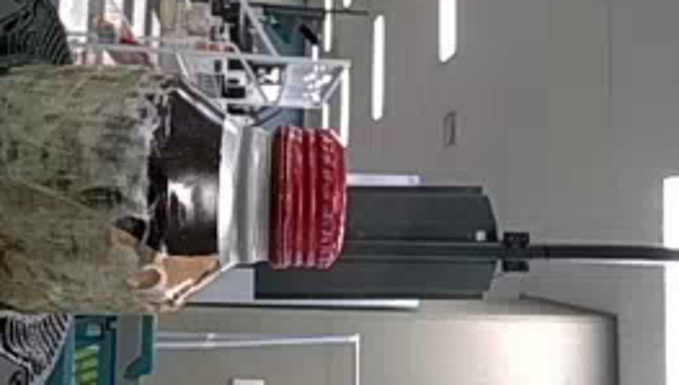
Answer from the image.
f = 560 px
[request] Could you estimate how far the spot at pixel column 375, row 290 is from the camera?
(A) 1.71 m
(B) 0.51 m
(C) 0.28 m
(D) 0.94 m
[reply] A
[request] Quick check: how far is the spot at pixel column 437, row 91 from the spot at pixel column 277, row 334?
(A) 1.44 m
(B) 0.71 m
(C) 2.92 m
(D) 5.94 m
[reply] C
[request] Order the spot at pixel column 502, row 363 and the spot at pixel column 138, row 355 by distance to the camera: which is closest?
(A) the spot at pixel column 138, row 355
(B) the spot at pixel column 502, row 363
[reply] A
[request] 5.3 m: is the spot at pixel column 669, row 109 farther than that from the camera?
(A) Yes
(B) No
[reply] B
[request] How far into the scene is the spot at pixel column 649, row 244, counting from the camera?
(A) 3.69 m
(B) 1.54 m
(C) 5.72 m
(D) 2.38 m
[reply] D
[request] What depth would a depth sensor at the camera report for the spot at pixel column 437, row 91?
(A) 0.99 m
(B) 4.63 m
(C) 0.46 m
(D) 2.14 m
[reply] B
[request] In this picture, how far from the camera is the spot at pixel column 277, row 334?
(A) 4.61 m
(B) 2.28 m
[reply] B
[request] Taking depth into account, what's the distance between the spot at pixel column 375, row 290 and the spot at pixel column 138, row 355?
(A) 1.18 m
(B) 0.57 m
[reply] A
